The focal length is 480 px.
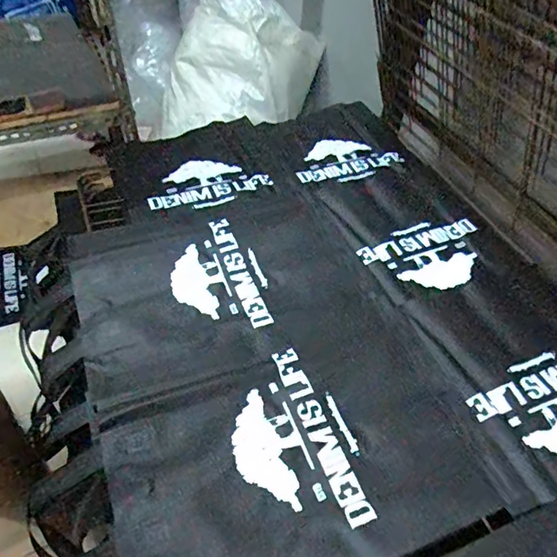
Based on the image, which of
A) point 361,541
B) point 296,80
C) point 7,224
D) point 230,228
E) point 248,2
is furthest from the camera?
point 7,224

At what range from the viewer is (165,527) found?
465 mm

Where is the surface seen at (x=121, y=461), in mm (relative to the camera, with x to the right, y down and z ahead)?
(-169, 197, 512)

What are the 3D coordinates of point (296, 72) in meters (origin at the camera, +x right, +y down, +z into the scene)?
(0.049, -0.549, 1.268)

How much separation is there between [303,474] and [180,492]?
12.9 cm

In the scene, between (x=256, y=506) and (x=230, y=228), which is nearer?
(x=256, y=506)

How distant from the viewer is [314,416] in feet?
1.80

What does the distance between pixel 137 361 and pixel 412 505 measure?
359mm

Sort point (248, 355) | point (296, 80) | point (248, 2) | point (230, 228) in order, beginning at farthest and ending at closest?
point (296, 80) → point (248, 2) → point (230, 228) → point (248, 355)

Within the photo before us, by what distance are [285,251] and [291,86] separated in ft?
2.43

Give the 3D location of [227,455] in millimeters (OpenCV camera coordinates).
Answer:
(-55, 192, 517)

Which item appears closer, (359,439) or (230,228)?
(359,439)

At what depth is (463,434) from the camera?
54.3cm

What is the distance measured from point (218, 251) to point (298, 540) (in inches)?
16.34

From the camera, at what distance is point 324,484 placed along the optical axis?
50.1 cm

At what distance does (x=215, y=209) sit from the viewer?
31.64 inches

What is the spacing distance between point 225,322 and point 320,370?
148 mm

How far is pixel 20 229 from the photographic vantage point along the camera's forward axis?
1513 millimetres

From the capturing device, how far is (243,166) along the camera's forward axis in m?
0.87

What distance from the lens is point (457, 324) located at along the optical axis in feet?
2.14

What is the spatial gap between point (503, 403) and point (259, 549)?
0.33m

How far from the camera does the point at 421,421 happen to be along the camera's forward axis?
0.55m

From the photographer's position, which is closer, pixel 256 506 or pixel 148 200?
pixel 256 506
